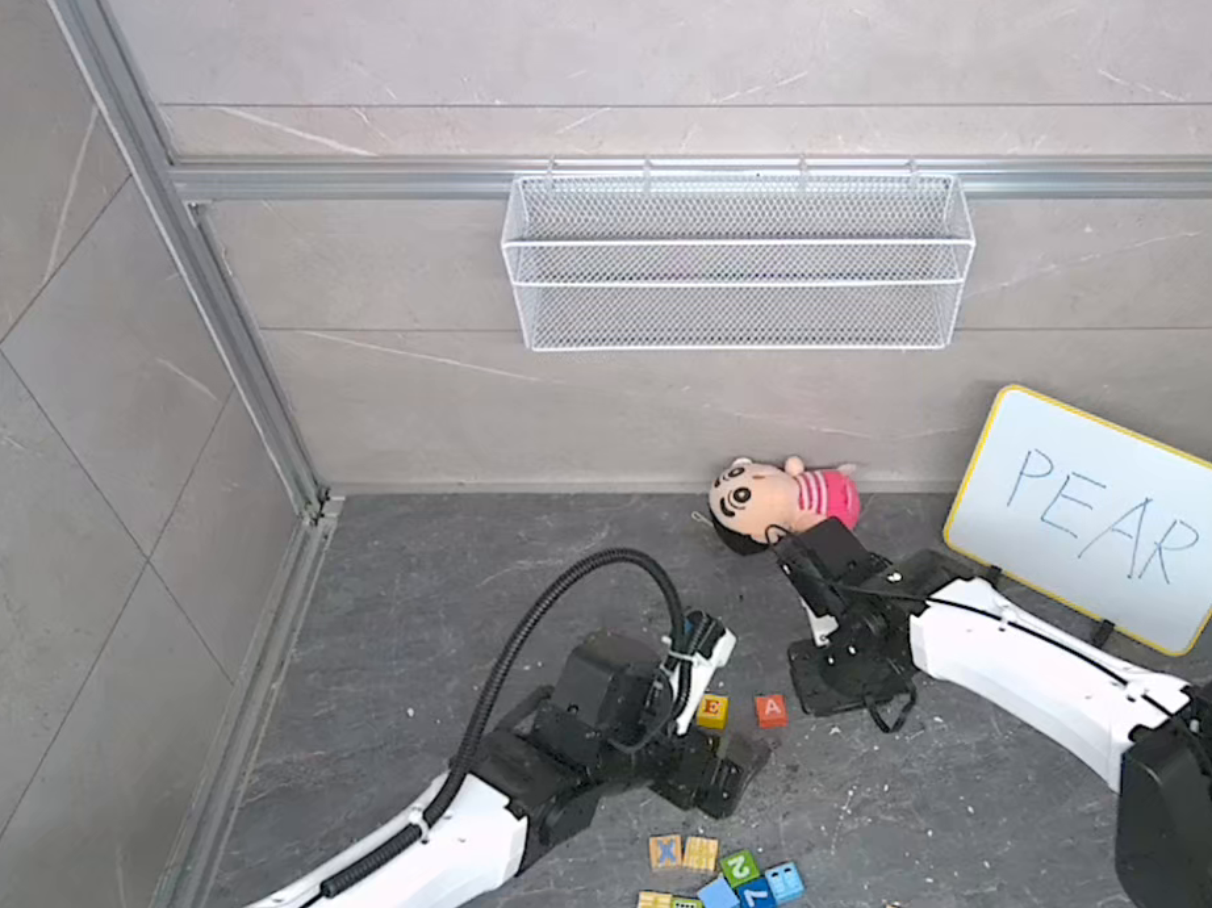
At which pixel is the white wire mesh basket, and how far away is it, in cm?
(585, 279), 95.5 cm
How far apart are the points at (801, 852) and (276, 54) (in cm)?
88.1
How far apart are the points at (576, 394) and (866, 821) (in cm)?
60.5
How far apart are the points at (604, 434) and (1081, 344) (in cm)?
58.1
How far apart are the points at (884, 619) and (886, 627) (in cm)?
0.7
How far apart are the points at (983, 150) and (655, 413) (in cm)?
47.3
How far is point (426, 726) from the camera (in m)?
1.020
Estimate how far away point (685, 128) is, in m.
0.909
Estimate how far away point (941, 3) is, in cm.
82.4
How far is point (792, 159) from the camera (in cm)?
92.7
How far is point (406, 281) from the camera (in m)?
1.036
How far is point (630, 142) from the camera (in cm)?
92.1
